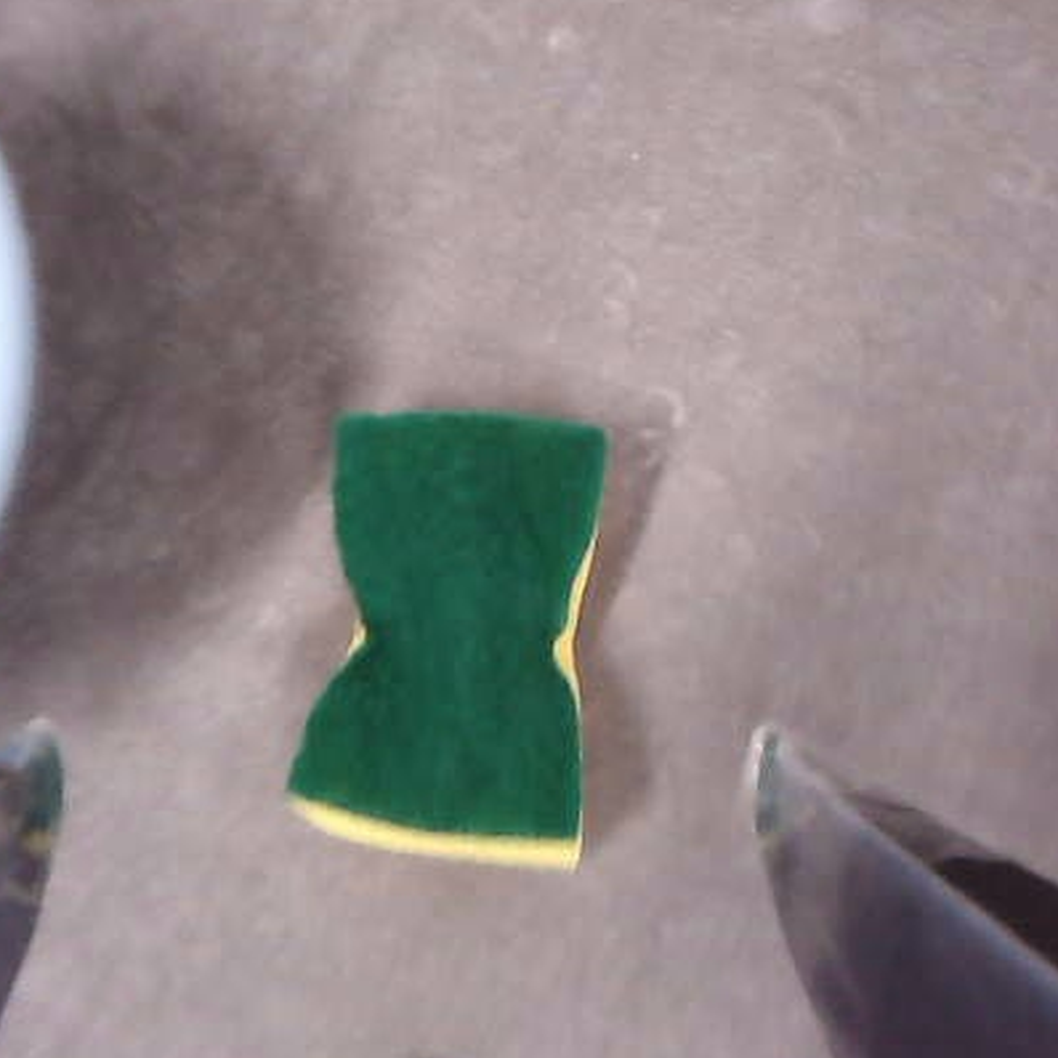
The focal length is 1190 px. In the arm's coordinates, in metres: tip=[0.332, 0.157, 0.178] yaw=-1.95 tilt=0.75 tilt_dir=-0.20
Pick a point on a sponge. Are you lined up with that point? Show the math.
Sponge: pixel (439, 745)
Spot straight below the gripper: (516, 886)
Error right in the image ≈ -0.014 m
Error up in the image ≈ 0.028 m
Image right, in the arm's axes = (cos(yaw), sin(yaw)) = (cos(-1.95), sin(-1.95)) = (-0.370, -0.929)
Image up, in the arm's axes = (-sin(yaw), cos(yaw)) = (0.929, -0.370)
Move = error right × image right + error up × image up = -0.014 × (-0.370, -0.929) + 0.028 × (0.929, -0.370) = (0.031, 0.003) m
New position = tip + move = (0.332, 0.157) + (0.031, 0.003) = (0.363, 0.160) m
Distance to move = √(0.031² + 0.003²) = 0.031 m
Lined up (within 0.02 m)? 0.031 ≥ 0.02, so no
